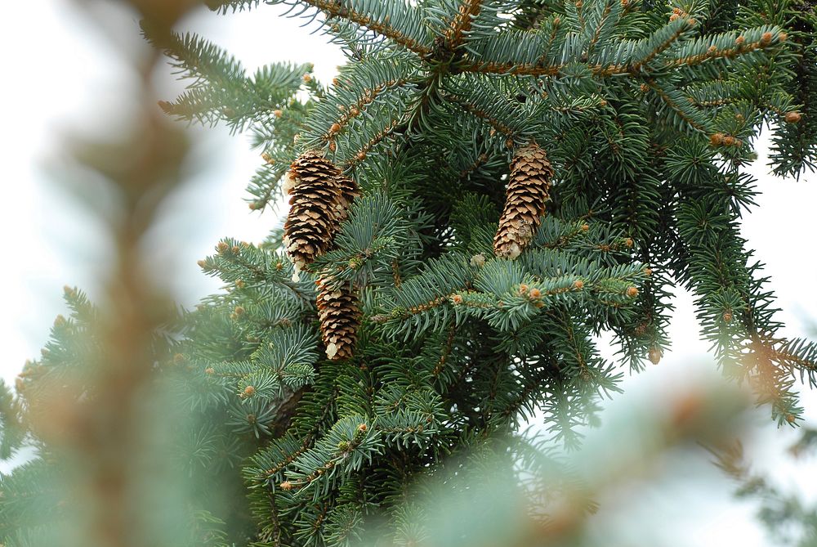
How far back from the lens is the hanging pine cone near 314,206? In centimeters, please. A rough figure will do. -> About 74 centimeters.
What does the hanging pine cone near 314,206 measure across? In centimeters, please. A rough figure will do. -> My estimate is 4 centimeters.
